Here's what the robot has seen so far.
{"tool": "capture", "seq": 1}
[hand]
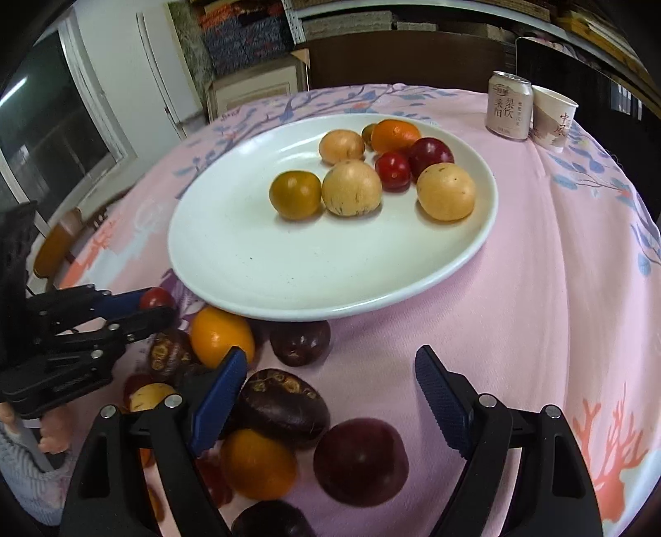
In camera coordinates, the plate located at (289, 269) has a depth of 6 inches.
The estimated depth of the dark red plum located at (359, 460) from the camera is 3 inches.
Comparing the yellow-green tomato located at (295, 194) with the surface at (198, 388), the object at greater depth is the yellow-green tomato located at (295, 194).
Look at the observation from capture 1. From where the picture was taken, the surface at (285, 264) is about 6 inches away.
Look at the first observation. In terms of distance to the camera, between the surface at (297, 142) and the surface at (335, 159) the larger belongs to the surface at (297, 142).
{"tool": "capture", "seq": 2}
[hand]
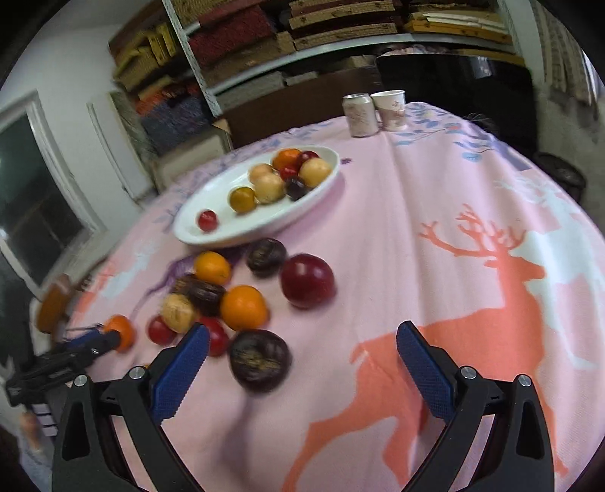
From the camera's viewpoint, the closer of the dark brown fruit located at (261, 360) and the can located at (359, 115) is the dark brown fruit.
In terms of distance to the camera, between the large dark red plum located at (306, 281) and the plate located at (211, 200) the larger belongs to the plate.
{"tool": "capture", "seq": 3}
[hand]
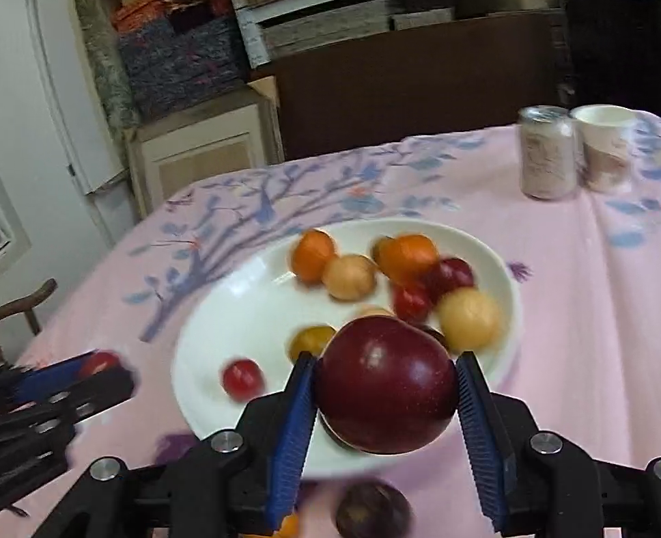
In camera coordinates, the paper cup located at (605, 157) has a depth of 14 inches.
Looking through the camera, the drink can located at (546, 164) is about 15 inches away.
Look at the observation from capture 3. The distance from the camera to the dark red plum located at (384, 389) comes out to 4 inches.
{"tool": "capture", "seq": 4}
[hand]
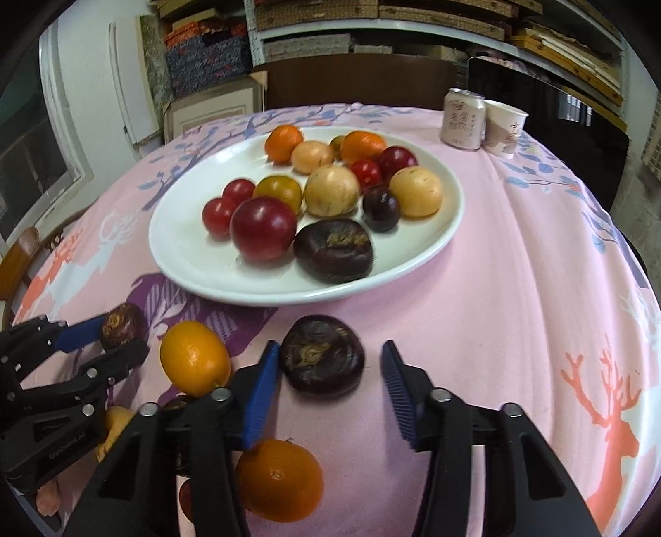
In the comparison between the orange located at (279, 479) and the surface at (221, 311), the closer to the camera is the orange located at (279, 479).
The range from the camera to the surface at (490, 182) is 9 inches.
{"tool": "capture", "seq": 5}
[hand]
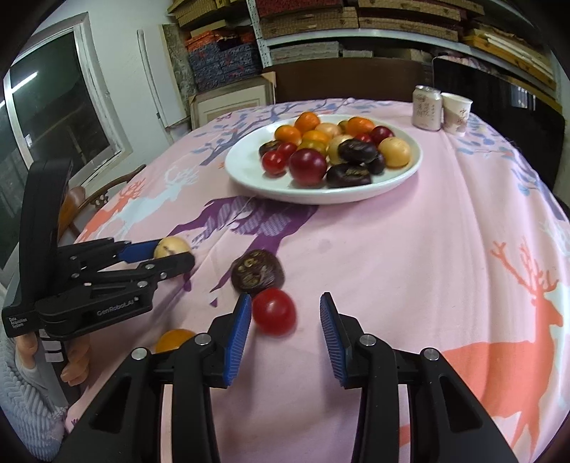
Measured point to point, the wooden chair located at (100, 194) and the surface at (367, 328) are 48 inches apart.
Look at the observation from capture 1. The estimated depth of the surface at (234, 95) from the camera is 39 inches.
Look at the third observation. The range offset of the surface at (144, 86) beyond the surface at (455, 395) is 52 inches.
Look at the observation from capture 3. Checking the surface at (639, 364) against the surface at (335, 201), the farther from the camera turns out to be the surface at (335, 201).
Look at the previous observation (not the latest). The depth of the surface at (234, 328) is 6 inches.
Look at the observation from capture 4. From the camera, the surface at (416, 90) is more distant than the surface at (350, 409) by 27 inches.
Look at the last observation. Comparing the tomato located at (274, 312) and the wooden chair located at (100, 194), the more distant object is the wooden chair.
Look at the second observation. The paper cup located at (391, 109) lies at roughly 15 inches from the camera.
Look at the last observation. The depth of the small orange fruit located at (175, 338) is 5 inches.
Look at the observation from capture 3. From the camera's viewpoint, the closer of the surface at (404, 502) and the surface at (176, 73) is the surface at (404, 502).
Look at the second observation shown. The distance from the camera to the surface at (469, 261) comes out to 6 inches.
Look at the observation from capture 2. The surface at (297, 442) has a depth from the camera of 4 inches.
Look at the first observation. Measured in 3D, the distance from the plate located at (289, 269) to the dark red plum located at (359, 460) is 5 inches.
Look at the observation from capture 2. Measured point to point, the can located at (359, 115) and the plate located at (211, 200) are 13 inches apart.
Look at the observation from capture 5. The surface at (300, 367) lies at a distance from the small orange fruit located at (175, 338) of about 3 inches.
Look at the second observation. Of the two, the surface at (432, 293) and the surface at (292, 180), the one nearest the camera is the surface at (432, 293).
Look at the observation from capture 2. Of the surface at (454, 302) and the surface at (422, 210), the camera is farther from the surface at (422, 210).
